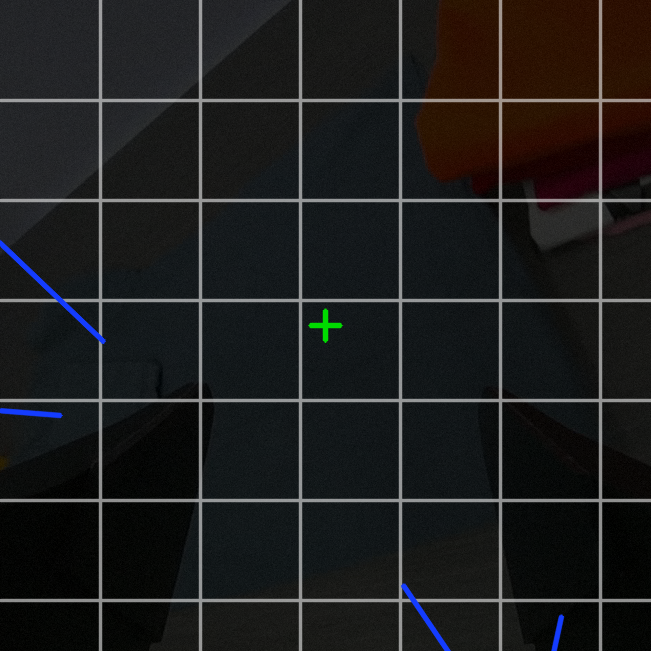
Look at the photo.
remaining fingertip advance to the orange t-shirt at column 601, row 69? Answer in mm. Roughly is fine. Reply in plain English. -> About 164 mm along the axis.
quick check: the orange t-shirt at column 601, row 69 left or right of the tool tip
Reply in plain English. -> The answer is right.
